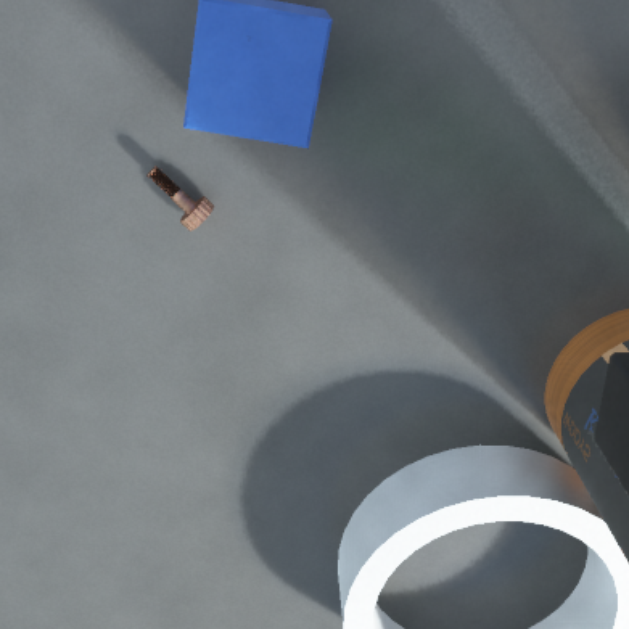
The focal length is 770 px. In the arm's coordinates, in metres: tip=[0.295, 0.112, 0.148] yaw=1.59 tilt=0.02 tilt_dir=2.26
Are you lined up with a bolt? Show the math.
Bolt: at (182, 200)
Spot straight below the gripper: (281, 181)
Gap right in the image ≈ -0.026 m
Gap up in the image ≈ -0.003 m
Image right, in the arm's axes = (cos(yaw), sin(yaw)) = (cos(1.59), sin(1.59)) = (-0.019, 1.000)
Image up, in the arm's axes = (-sin(yaw), cos(yaw)) = (-1.000, -0.019)
Move = gap right × image right + gap up × image up = -0.026 × (-0.019, 1.000) + (-0.003) × (-1.000, -0.019) = (0.003, -0.026) m
New position = tip + move = (0.295, 0.112) + (0.003, -0.026) = (0.298, 0.086) m
Distance to move = √(0.003² + (-0.026)²) = 0.026 m
Lined up (within 0.02 m)? 0.026 ≥ 0.02, so no
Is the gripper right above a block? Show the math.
Block: at (256, 68)
Spot straight below the gripper: (281, 181)
Gap right in the image ≈ -0.006 m
Gap up in the image ≈ 0.034 m
Image right, in the arm's axes = (cos(yaw), sin(yaw)) = (cos(1.59), sin(1.59)) = (-0.019, 1.000)
Image up, in the arm's axes = (-sin(yaw), cos(yaw)) = (-1.000, -0.019)
Move = gap right × image right + gap up × image up = -0.006 × (-0.019, 1.000) + 0.034 × (-1.000, -0.019) = (-0.034, -0.007) m
New position = tip + move = (0.295, 0.112) + (-0.034, -0.007) = (0.261, 0.105) m
Distance to move = √((-0.034)² + (-0.007)²) = 0.035 m
Lined up (within 0.02 m)? 0.035 ≥ 0.02, so no
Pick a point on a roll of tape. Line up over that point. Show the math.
Roll of tape: at (476, 497)
Spot straight below the gripper: (281, 181)
Gap right in the image ≈ 0.056 m
Gap up in the image ≈ -0.088 m
Image right, in the arm's axes = (cos(yaw), sin(yaw)) = (cos(1.59), sin(1.59)) = (-0.019, 1.000)
Image up, in the arm's axes = (-sin(yaw), cos(yaw)) = (-1.000, -0.019)
Move = gap right × image right + gap up × image up = 0.056 × (-0.019, 1.000) + (-0.088) × (-1.000, -0.019) = (0.087, 0.058) m
New position = tip + move = (0.295, 0.112) + (0.087, 0.058) = (0.382, 0.170) m
Distance to move = √(0.087² + 0.058²) = 0.105 m
Lined up before the move (within 0.02 m)? 0.105 ≥ 0.02, so no
